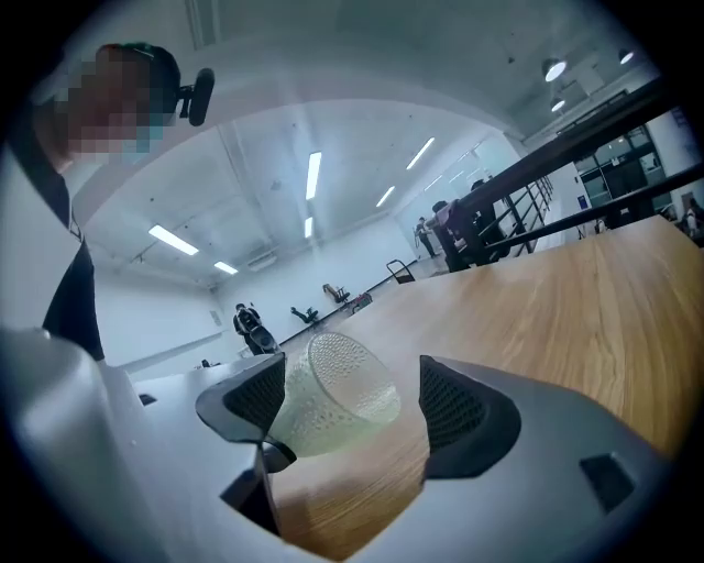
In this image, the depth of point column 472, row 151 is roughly 3.24 m.
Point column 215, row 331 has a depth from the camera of 4.21 m.
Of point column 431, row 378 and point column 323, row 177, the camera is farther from point column 323, row 177.
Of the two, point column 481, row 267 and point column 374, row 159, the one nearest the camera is point column 481, row 267.
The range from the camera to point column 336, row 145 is 2.97 m.
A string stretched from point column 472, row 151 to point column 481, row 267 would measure 5.14 m.
